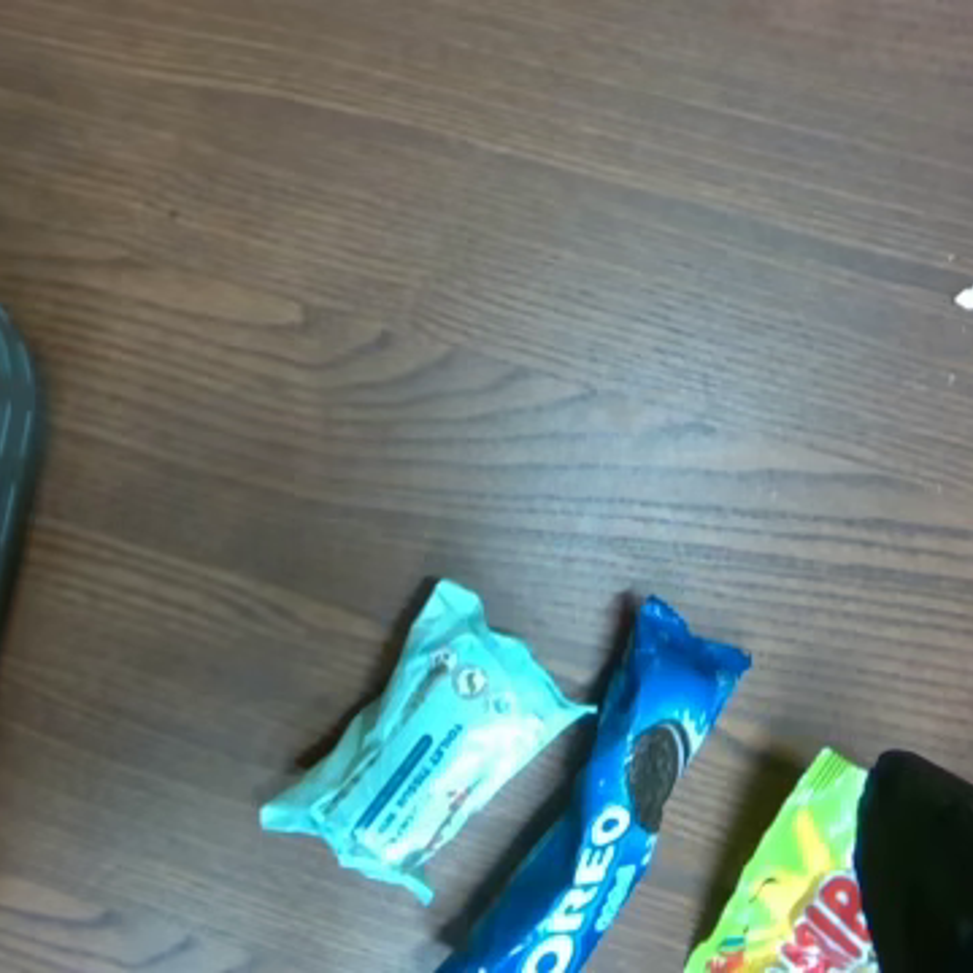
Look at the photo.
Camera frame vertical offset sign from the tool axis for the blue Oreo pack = down
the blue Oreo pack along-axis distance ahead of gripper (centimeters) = 16.2
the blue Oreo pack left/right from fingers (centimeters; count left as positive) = -6.4
